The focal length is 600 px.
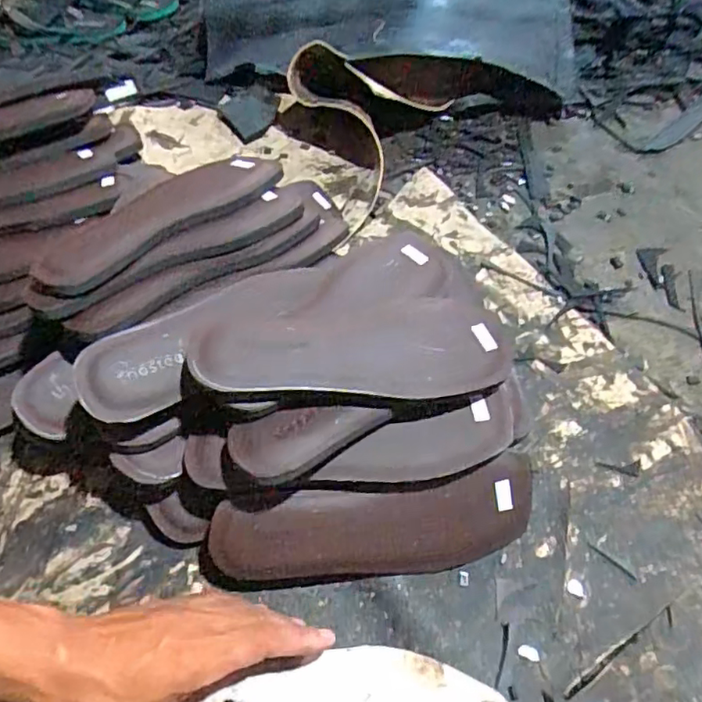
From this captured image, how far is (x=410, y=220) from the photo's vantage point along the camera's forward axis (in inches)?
29.31

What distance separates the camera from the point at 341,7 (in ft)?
3.298

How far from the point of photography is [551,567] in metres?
0.485

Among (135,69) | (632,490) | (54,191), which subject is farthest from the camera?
(135,69)

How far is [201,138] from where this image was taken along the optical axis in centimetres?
83.7

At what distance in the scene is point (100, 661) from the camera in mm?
351

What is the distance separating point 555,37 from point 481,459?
74.1 centimetres

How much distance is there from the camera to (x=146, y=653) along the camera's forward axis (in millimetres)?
359

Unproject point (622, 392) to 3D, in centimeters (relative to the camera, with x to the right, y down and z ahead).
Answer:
(26.7, 4.1, 59.1)

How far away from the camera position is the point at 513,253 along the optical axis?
2.332 feet

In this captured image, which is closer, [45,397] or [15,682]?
[15,682]

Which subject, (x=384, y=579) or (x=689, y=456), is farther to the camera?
(x=689, y=456)

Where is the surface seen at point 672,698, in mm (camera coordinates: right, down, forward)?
(228, 247, 427)

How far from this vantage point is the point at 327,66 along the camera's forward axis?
2.615 ft

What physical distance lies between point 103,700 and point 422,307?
347 mm

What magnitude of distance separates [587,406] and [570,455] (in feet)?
0.205

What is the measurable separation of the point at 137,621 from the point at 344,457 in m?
0.176

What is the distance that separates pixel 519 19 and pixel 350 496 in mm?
792

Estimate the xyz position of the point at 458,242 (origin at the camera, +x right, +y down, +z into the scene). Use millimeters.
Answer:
(129, -130, 724)

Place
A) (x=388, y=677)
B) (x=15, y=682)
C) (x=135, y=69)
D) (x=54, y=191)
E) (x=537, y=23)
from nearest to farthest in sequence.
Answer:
(x=15, y=682), (x=388, y=677), (x=54, y=191), (x=537, y=23), (x=135, y=69)

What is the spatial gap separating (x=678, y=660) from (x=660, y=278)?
40.5 centimetres

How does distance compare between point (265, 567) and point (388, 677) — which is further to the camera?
point (265, 567)

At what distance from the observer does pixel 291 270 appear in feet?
1.731
